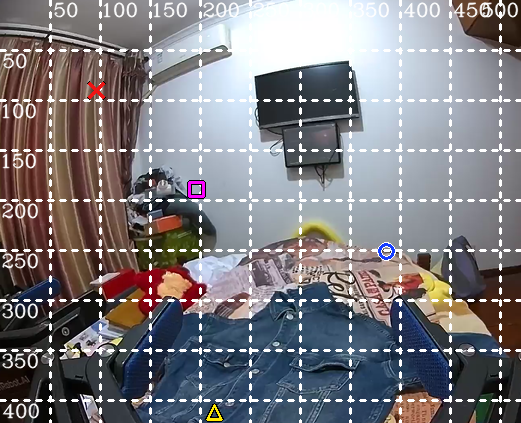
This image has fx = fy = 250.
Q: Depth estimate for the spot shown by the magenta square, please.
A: 2.15 m
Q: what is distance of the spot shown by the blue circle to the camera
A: 0.96 m
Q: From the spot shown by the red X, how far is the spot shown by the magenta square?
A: 1.40 m
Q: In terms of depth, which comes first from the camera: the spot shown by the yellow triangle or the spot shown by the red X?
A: the spot shown by the yellow triangle
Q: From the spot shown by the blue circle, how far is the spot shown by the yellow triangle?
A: 0.93 m
